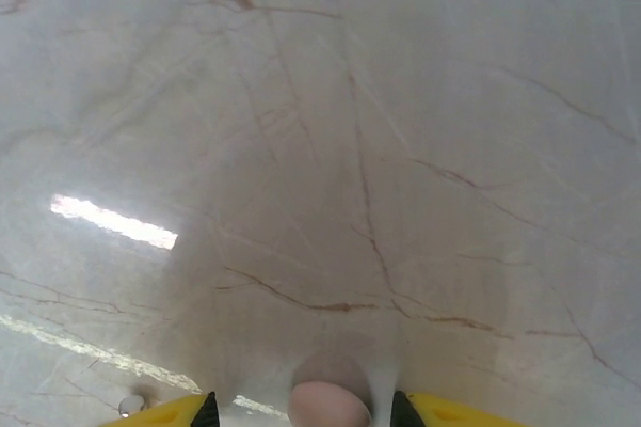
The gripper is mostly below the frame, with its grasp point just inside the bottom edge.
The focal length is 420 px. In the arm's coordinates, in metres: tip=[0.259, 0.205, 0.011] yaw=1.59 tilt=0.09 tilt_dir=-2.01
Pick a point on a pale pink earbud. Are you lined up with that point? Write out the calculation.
Pale pink earbud: at (330, 422)
Where the gripper would land: (304, 415)
Offset right in the image ≈ 0.006 m
Offset up in the image ≈ 0.003 m
Image right, in the arm's axes = (cos(yaw), sin(yaw)) = (cos(1.59), sin(1.59)) = (-0.019, 1.000)
Image up, in the arm's axes = (-sin(yaw), cos(yaw)) = (-1.000, -0.019)
Move = offset right × image right + offset up × image up = 0.006 × (-0.019, 1.000) + 0.003 × (-1.000, -0.019) = (-0.003, 0.006) m
Target = tip + move = (0.259, 0.205) + (-0.003, 0.006) = (0.256, 0.211) m
Distance to move = √((-0.003)² + 0.006²) = 0.007 m
Lined up (within 0.02 m)? 0.007 < 0.02, so yes
